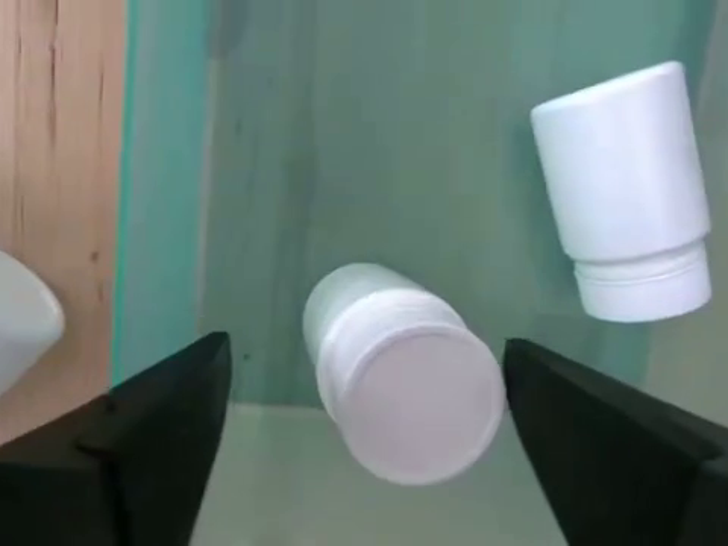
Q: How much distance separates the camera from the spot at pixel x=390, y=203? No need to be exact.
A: 17 cm
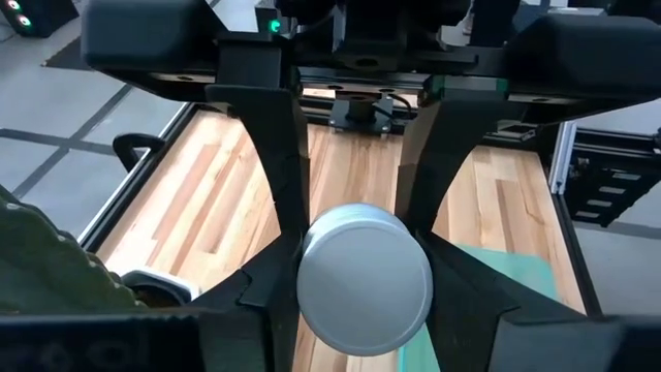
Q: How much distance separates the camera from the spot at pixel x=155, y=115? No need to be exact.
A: 206 cm
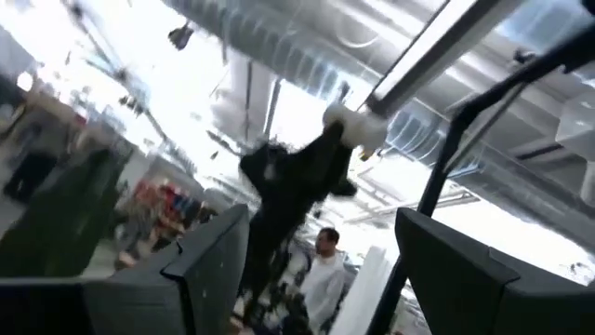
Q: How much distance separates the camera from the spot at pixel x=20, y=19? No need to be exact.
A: 339 cm
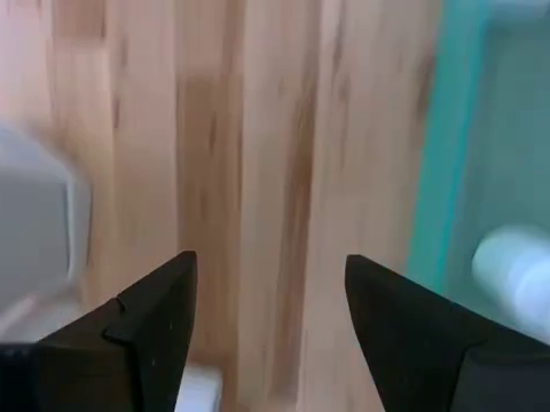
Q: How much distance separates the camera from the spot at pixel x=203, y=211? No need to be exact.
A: 25 cm
